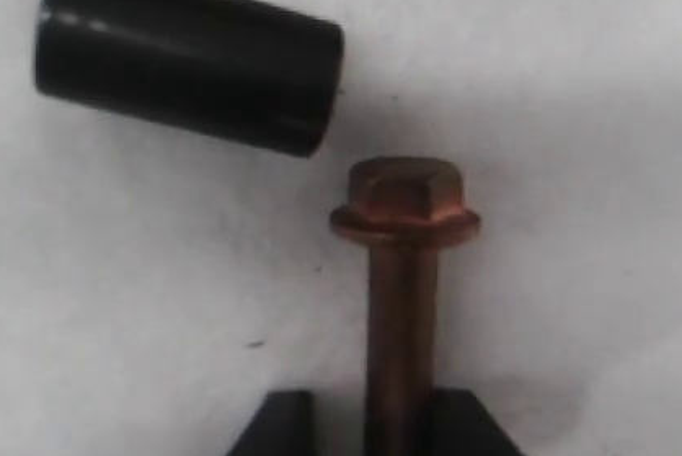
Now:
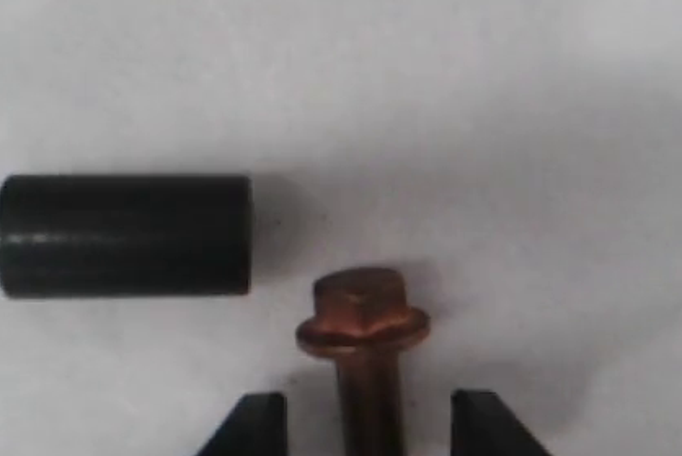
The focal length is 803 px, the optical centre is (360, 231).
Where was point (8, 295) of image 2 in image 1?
[42, 89]
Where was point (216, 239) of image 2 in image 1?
[298, 82]
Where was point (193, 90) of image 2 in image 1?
out of view
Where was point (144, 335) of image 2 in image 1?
[168, 182]
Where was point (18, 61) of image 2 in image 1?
out of view
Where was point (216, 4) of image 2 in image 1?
out of view
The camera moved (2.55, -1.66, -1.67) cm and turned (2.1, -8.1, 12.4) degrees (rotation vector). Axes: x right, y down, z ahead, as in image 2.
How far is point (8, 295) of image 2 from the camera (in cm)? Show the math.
Match in image 1: (42, 89)
Lens distortion: small
With the camera's turn undone = (42, 89) rotated by (-2.1, 8.1, -12.4) degrees = (149, 181)
Parallax in x = 149 − 8 = 141 px
Pixels from centre = 149 − 360 = -211 px
Depth = (focal length × move right − pixels from centre × move ahead) / parallax = (803 × 2.55 − (-211) × (-1.67)) / 141 = (2047.65 − 352.37) / 141 = 1695.28 / 141 = 12.0 cm
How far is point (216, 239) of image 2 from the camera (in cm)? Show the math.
Match in image 1: (298, 82)
Lens distortion: small
With the camera's turn undone = (298, 82) rotated by (-2.1, 8.1, -12.4) degrees = (384, 117)
Parallax in x = 384 − 216 = 168 px
Pixels from centre = 384 − 360 = 24 px
Depth = (focal length × move right − pixels from centre × move ahead) / parallax = (803 × 2.55 − 24 × (-1.67)) / 168 = (2047.65 − (-40.08)) / 168 = 2087.73 / 168 = 12.4 cm
